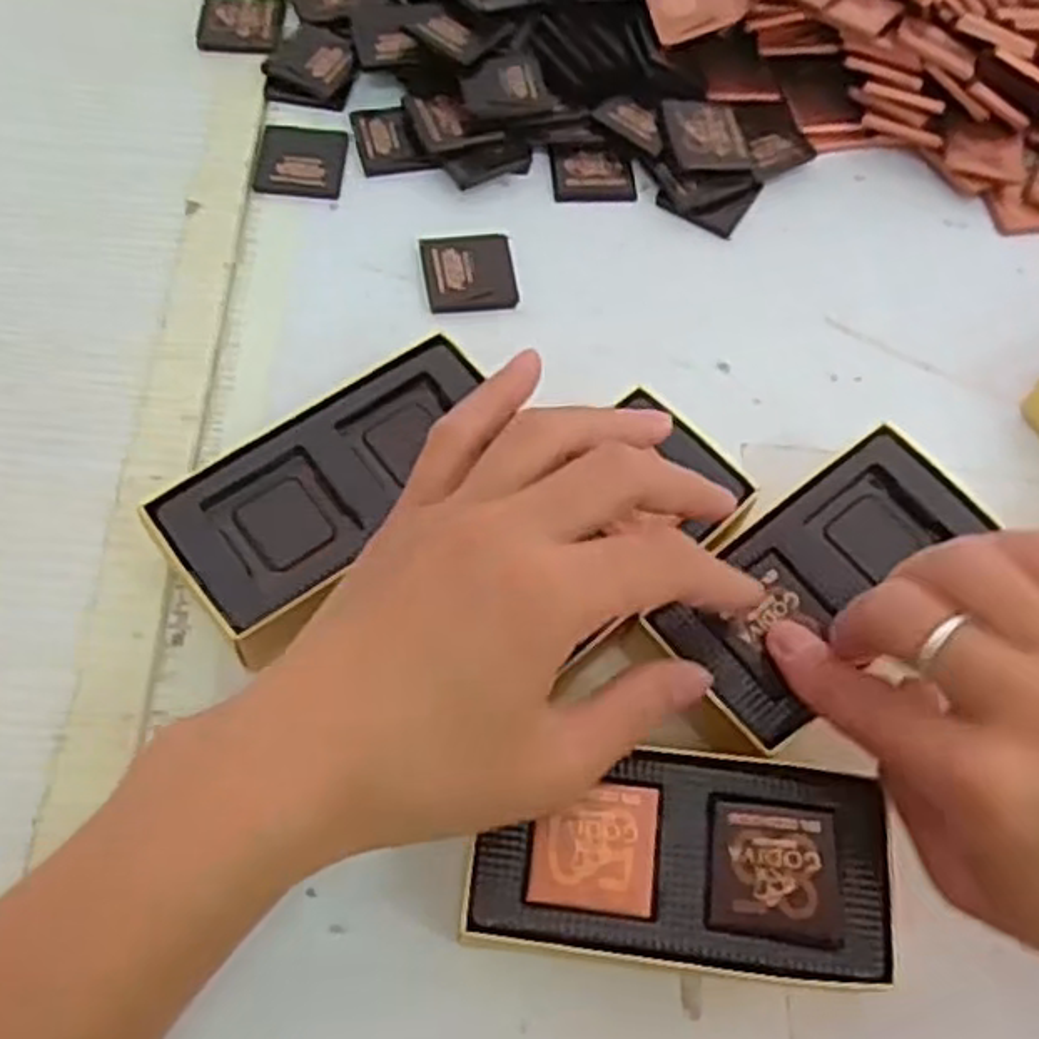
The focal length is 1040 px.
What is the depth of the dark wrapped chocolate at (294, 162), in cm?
41.2
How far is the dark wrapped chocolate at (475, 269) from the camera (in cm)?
39.2
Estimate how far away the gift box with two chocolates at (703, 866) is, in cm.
28.9
